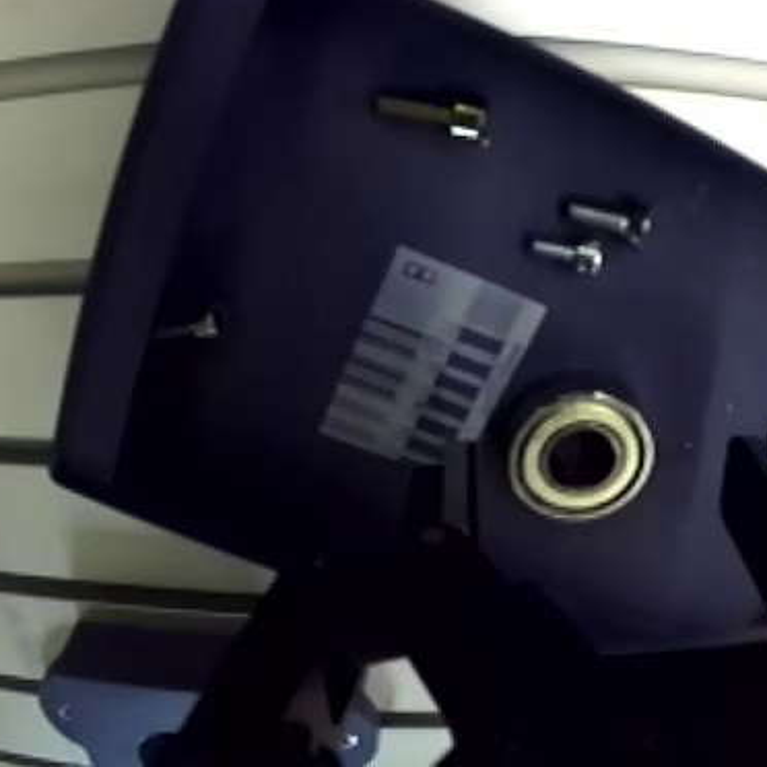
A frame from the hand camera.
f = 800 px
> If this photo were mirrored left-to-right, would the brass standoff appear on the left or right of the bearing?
right
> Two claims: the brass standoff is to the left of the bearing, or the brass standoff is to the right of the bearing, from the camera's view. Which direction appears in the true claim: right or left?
left
